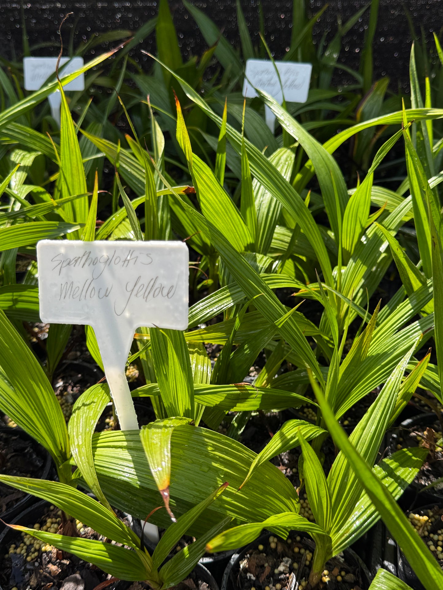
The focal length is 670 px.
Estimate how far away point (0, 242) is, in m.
0.50
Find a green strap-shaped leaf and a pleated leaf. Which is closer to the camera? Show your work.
Green strap-shaped leaf: pixel (256, 288), depth ≈ 44.0 cm
Pleated leaf: pixel (101, 555), depth ≈ 38.3 cm
Compare the depths: 38.3 < 44.0
Closer to the camera: pleated leaf
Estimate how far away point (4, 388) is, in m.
0.43
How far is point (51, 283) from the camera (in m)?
0.40
